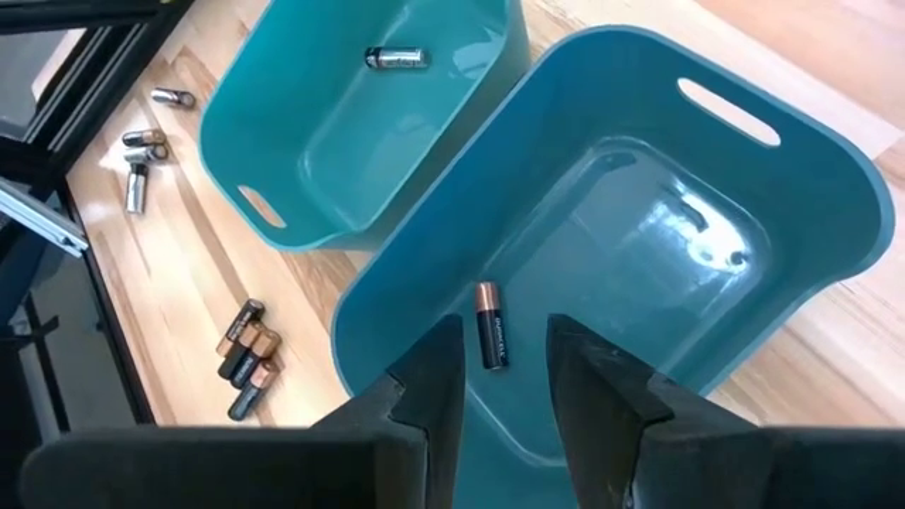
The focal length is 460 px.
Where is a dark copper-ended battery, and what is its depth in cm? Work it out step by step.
Pixel: (265, 345)
Opposite edges: (236, 386), (274, 332)
Size in pixels = √((274 − 236)² + (386 − 332)²) = 66 px
Real size ≈ 4.8 cm
Distance = focal length × real size / size in pixels = 460 × 4.8 / 66 = 33.5 cm
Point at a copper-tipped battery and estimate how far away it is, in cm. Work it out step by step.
Pixel: (495, 354)
Opposite edges: (484, 281), (496, 368)
Size in pixels = √((496 − 484)² + (368 − 281)²) = 88 px
Real size ≈ 4.9 cm
Distance = focal length × real size / size in pixels = 460 × 4.9 / 88 = 25.6 cm
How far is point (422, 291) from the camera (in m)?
0.261
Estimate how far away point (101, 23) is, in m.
0.441
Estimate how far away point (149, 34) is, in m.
0.475
